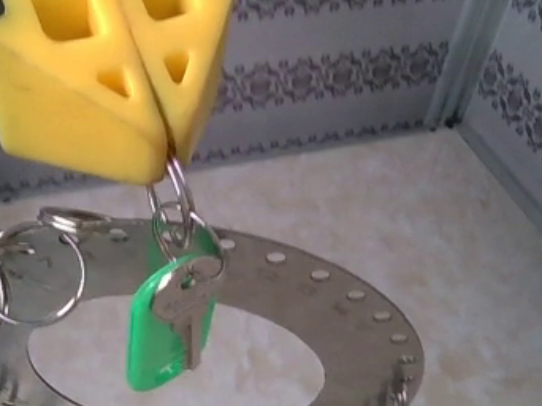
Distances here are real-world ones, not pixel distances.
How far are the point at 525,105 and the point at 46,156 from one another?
32.61 inches

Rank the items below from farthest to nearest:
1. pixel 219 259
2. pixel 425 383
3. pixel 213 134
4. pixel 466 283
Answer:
pixel 213 134
pixel 466 283
pixel 425 383
pixel 219 259

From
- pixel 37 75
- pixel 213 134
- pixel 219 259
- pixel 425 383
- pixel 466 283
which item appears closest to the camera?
pixel 37 75

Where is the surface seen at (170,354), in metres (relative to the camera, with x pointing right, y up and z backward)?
(-0.021, -0.032, -0.129)

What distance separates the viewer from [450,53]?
3.015ft

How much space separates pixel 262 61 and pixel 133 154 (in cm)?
73.2

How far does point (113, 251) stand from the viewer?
129mm

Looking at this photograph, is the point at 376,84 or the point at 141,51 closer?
the point at 141,51

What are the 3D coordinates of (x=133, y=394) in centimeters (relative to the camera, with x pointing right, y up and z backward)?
(-13.2, -18.4, -58.3)

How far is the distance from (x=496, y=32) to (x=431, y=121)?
0.537 ft

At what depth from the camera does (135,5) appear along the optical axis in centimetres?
11.2

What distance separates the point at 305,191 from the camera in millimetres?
811

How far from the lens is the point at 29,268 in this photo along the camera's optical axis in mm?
133

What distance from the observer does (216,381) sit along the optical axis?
0.60m

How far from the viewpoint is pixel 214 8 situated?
0.387 feet

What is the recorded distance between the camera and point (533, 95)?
833 millimetres

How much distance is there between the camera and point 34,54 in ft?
0.34

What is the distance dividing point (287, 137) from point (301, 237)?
225 mm

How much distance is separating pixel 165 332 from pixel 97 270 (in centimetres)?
2.0

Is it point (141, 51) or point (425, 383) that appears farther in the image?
point (425, 383)

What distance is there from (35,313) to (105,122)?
5.3 centimetres

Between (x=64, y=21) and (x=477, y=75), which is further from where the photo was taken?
(x=477, y=75)

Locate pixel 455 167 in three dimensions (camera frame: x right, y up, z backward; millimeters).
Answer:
(248, 47, -869)
